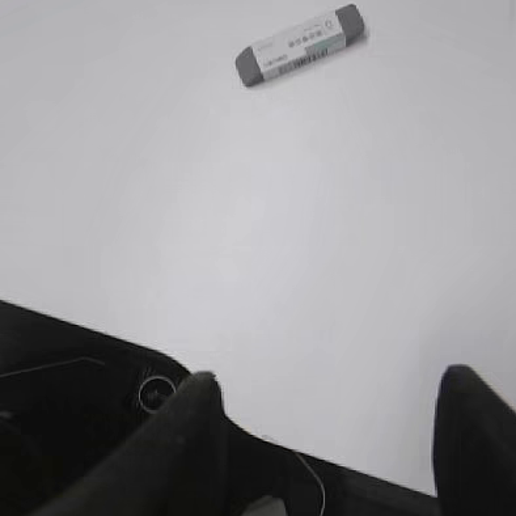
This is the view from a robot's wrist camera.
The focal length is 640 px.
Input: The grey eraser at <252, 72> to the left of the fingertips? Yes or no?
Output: Yes.
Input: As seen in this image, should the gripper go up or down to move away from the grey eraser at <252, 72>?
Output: Down.
